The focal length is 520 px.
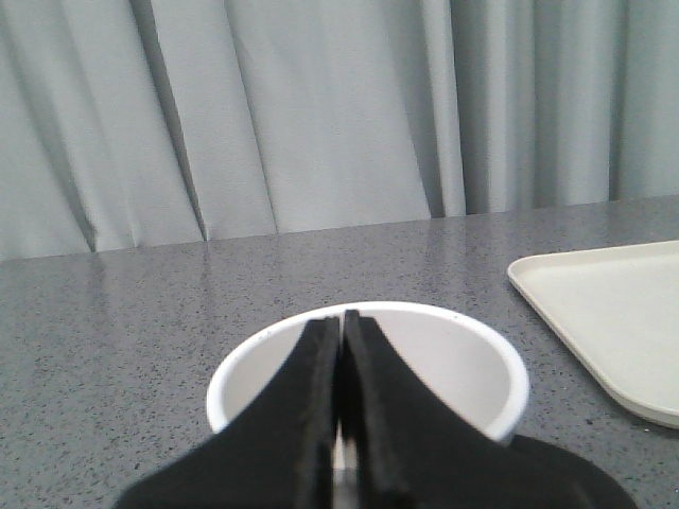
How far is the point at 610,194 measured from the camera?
0.665 metres

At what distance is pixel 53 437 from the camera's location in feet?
0.956

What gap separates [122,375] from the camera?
350mm

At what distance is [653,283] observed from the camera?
39.2 cm

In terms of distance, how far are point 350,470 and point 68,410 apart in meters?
0.285

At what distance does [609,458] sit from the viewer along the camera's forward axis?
23.3 centimetres

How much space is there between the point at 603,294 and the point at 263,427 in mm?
373

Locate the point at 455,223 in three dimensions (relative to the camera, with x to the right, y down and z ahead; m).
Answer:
(0.135, -0.009, 0.610)

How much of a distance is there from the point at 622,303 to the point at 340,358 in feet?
1.059

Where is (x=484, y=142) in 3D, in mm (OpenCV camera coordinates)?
(177, -108, 641)

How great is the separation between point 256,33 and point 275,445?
601 millimetres

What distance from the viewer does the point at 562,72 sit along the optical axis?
0.617 m

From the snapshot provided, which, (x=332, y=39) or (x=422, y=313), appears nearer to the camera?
(x=422, y=313)

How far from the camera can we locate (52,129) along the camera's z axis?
619 mm

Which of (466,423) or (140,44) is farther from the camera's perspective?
(140,44)

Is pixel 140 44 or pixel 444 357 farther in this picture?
pixel 140 44

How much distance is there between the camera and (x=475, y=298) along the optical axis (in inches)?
15.98
